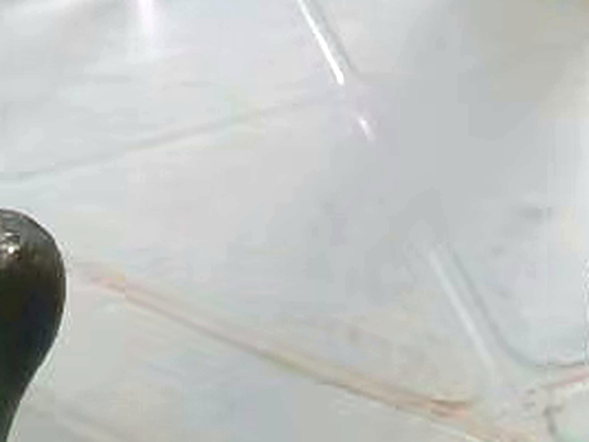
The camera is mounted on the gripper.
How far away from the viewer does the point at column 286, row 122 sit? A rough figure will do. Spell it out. twenty-four centimetres
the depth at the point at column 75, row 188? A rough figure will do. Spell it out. twenty-two centimetres
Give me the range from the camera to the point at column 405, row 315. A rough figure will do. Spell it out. nineteen centimetres
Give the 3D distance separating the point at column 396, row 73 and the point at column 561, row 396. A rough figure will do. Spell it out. twelve centimetres
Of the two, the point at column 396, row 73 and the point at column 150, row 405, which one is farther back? the point at column 396, row 73
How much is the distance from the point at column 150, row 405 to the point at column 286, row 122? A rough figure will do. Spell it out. ten centimetres
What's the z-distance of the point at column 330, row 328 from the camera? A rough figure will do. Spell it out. eighteen centimetres
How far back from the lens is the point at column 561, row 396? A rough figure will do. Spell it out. seventeen centimetres
